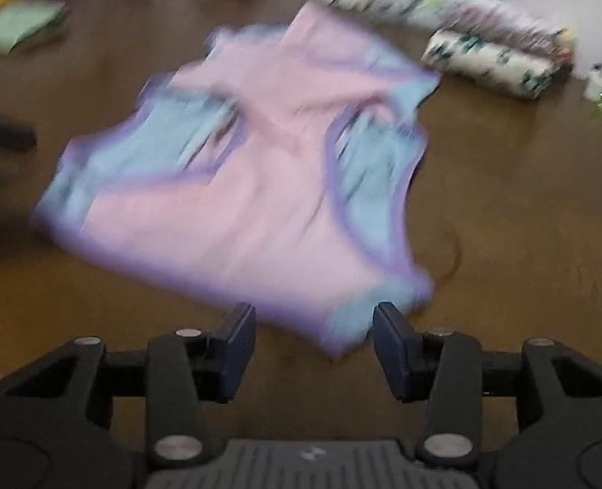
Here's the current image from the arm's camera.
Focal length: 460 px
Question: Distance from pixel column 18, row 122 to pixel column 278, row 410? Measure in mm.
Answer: roughly 343 mm

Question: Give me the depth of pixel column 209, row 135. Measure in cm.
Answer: roughly 34.2 cm

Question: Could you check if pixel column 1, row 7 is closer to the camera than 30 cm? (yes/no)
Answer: no

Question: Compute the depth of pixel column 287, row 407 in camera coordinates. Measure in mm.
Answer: roughly 196 mm

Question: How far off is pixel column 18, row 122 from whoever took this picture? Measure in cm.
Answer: roughly 35.0 cm

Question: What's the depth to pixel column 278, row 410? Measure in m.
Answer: roughly 0.194 m

